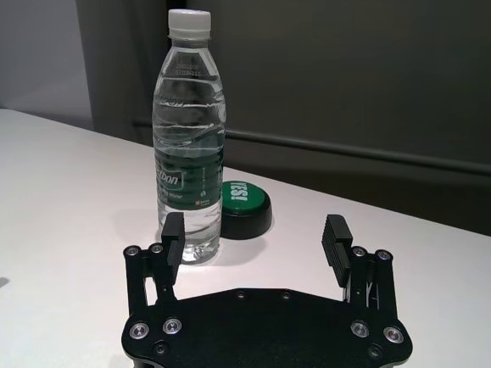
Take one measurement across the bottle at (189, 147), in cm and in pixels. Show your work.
True size ~ 22.3 cm
Endpoints: (189, 10), (189, 263)
Size in pixels = 263 - 10 = 253 px
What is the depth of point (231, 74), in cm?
89.4
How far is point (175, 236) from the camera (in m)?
0.157
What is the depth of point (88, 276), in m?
0.312
